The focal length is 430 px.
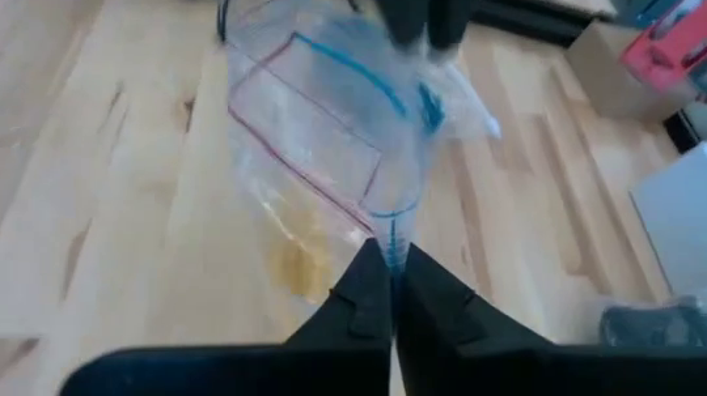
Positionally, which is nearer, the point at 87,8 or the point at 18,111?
the point at 18,111

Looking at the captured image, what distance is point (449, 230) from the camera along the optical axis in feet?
1.103

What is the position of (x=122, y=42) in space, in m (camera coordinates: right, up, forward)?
(-0.182, 0.123, 0.333)

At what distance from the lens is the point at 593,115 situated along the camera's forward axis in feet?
1.591

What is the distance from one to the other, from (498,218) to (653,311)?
0.407 feet

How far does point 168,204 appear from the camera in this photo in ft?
0.909

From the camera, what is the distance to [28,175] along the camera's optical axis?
10.20 inches

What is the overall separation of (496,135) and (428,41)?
314 mm

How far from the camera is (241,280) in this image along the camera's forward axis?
0.873 ft

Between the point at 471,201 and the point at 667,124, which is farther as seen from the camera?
the point at 667,124

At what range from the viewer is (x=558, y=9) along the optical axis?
55.3 cm

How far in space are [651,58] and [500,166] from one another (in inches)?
8.56

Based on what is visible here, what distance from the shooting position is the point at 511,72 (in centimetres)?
47.7

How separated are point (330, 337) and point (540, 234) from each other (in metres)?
0.343

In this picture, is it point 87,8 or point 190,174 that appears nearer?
point 190,174

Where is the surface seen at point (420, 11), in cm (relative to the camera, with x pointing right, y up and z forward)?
(1.8, 5.1, 11.5)

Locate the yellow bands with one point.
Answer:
(299, 254)

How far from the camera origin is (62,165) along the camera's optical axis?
0.269 m
